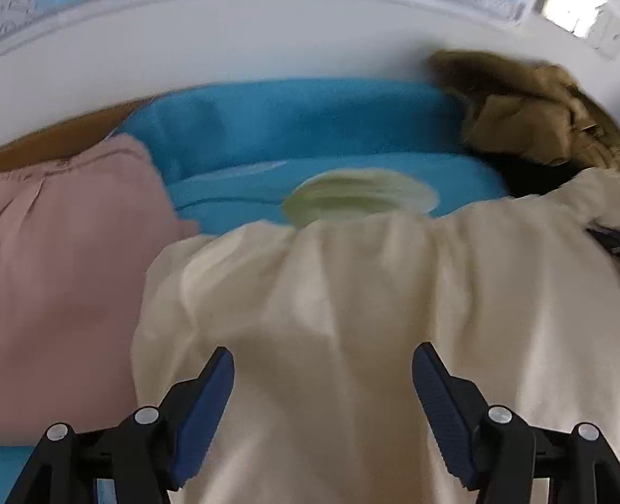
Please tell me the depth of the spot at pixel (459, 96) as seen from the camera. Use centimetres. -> 30.7 cm.
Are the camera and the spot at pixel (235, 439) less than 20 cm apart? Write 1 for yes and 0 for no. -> 1
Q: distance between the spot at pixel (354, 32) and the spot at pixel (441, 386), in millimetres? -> 309 mm.
